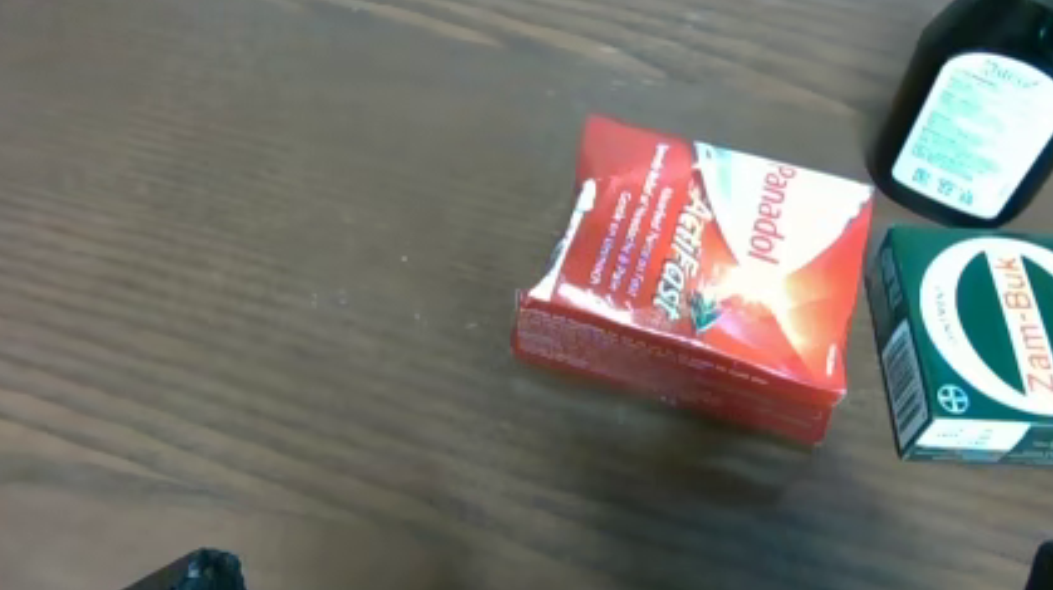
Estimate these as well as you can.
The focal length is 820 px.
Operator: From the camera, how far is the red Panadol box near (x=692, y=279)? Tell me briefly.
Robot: The camera sees the red Panadol box near (x=692, y=279) at a depth of 20.9 cm.
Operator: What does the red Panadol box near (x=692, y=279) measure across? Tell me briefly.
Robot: The real-world width of the red Panadol box near (x=692, y=279) is close to 7.7 cm.
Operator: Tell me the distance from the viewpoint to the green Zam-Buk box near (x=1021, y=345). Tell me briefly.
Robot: In this image, the depth of the green Zam-Buk box near (x=1021, y=345) is roughly 21.4 cm.
